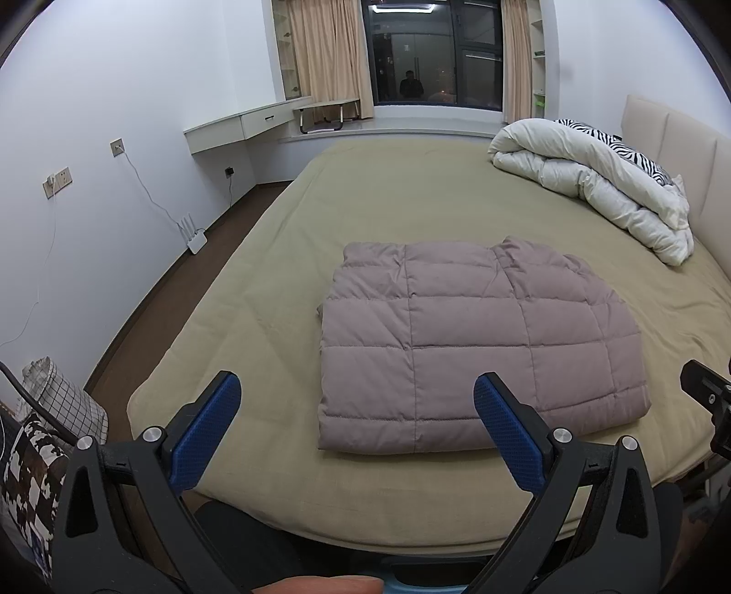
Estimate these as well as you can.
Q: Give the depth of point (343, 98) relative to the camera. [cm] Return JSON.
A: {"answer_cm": 238}
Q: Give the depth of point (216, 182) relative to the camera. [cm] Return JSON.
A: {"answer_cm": 180}
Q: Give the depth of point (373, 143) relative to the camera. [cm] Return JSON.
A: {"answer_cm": 115}
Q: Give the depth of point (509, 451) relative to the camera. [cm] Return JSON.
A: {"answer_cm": 8}
